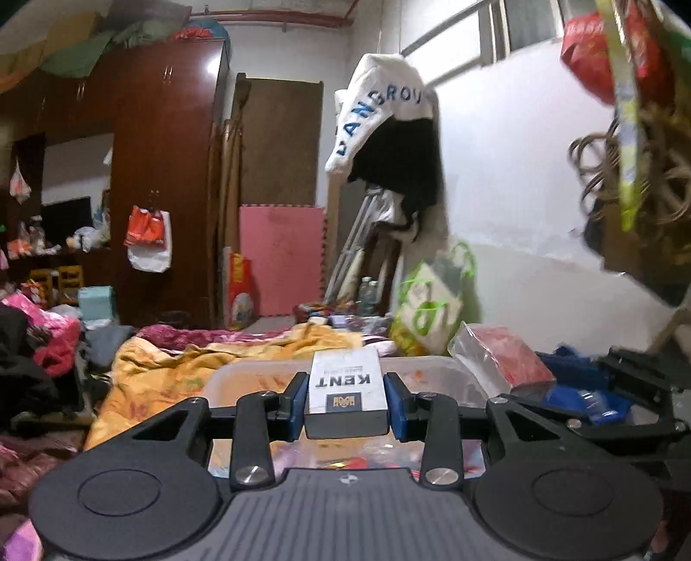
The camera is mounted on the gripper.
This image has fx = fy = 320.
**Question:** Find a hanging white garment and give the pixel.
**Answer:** 380,104

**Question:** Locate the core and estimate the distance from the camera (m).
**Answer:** core not visible

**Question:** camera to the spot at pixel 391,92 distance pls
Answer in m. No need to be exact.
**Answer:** 1.1 m

